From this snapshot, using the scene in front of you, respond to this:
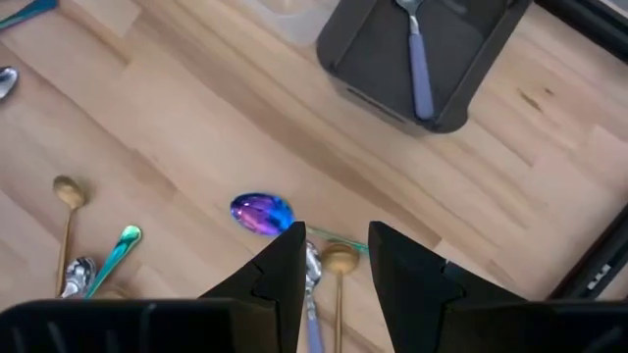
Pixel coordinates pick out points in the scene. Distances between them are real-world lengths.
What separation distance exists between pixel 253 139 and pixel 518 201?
28.1cm

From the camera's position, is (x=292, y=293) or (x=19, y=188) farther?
(x=19, y=188)

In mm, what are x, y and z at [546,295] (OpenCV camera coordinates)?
(233, 116, 314)

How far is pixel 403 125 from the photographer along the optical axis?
1.093 ft

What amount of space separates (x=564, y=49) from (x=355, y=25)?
21.3cm

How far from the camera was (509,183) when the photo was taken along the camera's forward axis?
12.63 inches

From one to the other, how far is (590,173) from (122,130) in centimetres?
49.8

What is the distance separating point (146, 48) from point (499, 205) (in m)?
0.42

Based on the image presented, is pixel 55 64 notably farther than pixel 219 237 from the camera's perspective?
Yes

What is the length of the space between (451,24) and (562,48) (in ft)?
0.37

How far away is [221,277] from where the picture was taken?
0.35 metres

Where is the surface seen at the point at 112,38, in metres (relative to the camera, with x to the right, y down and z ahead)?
(-0.231, -0.163, 0.366)

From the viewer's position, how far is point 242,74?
0.35m

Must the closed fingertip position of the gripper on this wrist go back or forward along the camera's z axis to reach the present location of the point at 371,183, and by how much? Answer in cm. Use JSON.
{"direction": "forward", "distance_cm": 22.5}

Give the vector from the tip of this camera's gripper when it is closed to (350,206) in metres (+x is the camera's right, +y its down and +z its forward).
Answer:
(0.030, 0.010, 0.226)

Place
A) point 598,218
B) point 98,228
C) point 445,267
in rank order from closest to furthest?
point 445,267, point 598,218, point 98,228

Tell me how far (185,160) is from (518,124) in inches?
13.92

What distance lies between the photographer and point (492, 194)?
322 millimetres

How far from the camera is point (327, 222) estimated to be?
337mm

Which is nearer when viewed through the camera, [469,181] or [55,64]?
[469,181]

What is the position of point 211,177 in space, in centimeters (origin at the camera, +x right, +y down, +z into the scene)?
(-11.0, -0.1, 35.1)

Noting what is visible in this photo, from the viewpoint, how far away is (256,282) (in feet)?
0.21

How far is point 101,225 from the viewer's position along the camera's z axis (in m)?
0.36

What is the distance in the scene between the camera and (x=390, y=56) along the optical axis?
0.33m

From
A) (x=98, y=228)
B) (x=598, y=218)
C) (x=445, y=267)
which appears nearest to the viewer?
(x=445, y=267)

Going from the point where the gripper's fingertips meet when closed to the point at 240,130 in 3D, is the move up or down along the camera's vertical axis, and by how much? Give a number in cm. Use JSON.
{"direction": "up", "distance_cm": 7.1}

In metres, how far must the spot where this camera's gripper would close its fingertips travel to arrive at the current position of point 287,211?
0.23
